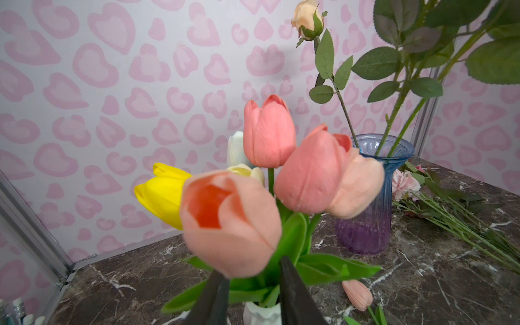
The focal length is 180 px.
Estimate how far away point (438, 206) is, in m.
0.417
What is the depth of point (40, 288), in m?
0.401
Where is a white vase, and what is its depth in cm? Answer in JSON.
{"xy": [269, 313], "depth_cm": 15.8}
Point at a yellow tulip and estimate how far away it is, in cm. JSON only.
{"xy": [159, 193], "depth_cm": 10.9}
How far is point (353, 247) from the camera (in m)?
0.391
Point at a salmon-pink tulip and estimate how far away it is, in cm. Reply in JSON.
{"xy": [307, 183], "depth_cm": 9.0}
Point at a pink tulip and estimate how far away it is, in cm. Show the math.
Pixel: (269, 132)
Endpoints: (269, 96), (269, 167)
Span in pixels = 167 - 96 = 71 px
Actual span ≈ 4.2 cm
Depth = focal length · actual span / span in pixels = 180 · 4.2 / 71 = 10.6 cm
